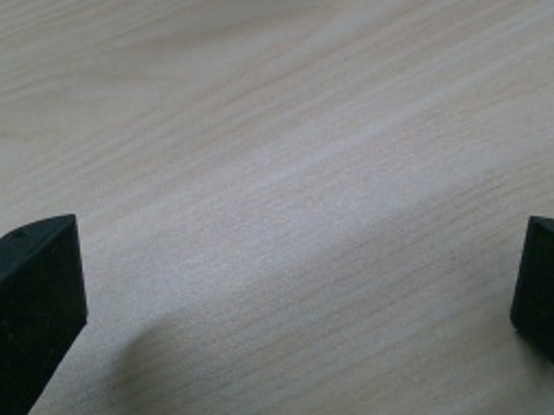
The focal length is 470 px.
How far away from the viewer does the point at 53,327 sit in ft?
0.270

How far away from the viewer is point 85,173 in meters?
0.149

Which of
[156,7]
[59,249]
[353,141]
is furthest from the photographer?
[156,7]

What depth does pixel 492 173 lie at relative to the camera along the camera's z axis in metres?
0.135

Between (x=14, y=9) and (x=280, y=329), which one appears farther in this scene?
(x=14, y=9)

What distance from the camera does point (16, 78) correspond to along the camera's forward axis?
0.176 metres

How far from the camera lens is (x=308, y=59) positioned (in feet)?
0.539

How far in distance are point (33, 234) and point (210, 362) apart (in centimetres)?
5.5

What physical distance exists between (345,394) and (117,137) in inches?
4.20

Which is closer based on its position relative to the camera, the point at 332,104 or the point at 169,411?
the point at 169,411

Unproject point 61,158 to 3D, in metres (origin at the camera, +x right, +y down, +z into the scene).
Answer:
(-0.072, -0.016, 0.153)

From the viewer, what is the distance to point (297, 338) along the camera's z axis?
117 mm

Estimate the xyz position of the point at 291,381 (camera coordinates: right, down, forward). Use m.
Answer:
(0.003, 0.041, 0.112)

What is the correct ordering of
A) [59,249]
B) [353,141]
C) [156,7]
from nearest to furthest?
[59,249]
[353,141]
[156,7]

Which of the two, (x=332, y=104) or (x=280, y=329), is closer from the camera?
(x=280, y=329)

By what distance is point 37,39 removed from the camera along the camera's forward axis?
0.611 feet

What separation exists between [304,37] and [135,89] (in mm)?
64

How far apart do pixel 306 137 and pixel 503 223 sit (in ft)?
0.200

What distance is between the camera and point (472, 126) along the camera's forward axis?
14.3 centimetres

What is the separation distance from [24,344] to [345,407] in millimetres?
69

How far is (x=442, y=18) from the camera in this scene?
16.8 cm

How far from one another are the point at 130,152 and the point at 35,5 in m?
0.103

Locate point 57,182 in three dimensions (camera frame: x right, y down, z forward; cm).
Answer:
(-7.1, -0.8, 14.9)
